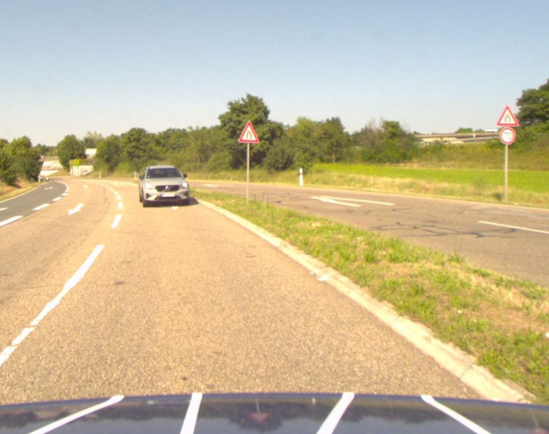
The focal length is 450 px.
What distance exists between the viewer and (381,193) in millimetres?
22544

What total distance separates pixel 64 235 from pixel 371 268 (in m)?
7.89

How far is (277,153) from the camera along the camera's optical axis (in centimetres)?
4217

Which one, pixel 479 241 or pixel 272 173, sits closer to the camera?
pixel 479 241

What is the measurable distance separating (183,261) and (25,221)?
356 inches

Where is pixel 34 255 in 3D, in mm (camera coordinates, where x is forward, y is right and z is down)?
(8280, -4771, 779)

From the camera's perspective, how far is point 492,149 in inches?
2390

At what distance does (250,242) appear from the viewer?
9573 millimetres

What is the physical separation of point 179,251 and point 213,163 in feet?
155

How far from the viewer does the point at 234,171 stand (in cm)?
5077

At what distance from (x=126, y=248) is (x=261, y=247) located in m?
2.81

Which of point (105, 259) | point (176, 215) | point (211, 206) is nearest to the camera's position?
point (105, 259)

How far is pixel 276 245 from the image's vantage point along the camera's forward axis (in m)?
8.71

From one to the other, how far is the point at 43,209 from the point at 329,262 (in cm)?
1543

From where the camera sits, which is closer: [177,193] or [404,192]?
[177,193]

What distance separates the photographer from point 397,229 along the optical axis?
11.4 metres

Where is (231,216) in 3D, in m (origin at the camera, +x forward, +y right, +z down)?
(13.45, -1.40, -0.03)

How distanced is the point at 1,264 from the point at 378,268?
251 inches

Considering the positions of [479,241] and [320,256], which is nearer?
[320,256]

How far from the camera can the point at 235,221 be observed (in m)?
12.5

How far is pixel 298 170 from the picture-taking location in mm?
37833

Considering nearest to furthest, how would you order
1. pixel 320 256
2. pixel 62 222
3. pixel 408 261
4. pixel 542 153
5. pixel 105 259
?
pixel 408 261 → pixel 320 256 → pixel 105 259 → pixel 62 222 → pixel 542 153

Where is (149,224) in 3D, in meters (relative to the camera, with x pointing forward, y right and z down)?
(12.66, -3.70, 0.22)
